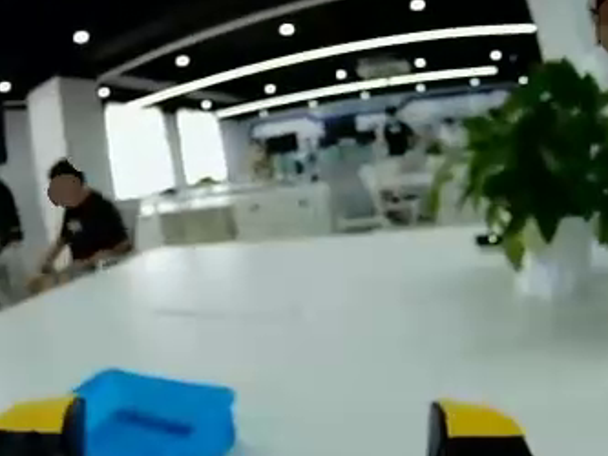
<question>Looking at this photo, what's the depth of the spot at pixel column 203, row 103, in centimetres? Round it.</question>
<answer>489 centimetres</answer>
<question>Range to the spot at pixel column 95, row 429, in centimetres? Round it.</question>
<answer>33 centimetres</answer>
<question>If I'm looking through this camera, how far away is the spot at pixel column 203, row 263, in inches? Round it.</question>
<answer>42 inches</answer>
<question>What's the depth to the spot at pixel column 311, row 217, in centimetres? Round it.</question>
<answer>289 centimetres</answer>
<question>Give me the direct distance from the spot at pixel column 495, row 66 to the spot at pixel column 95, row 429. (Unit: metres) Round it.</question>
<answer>5.40 metres</answer>
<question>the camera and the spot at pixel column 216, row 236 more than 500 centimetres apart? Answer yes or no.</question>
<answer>No</answer>
